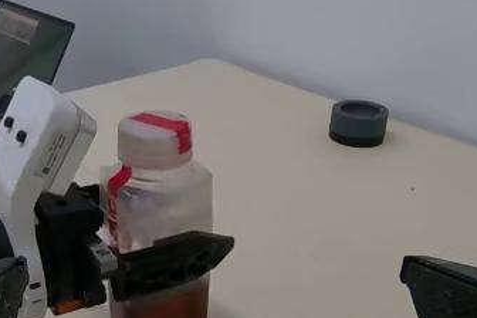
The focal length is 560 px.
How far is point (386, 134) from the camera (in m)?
0.653
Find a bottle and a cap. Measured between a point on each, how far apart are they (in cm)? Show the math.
Bottle: at (158, 190), depth ~ 28.6 cm
Cap: at (155, 138), depth ~ 27.9 cm
Offset across the image ~ 2.6 cm
Depth offset = 28.6 - 27.9 = 0.7 cm
Total distance = sqrt(offset across the image**2 + depth offset**2) = sqrt(2.6**2 + 0.7**2) = 2.7 cm
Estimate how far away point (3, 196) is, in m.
0.251
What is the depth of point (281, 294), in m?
0.412
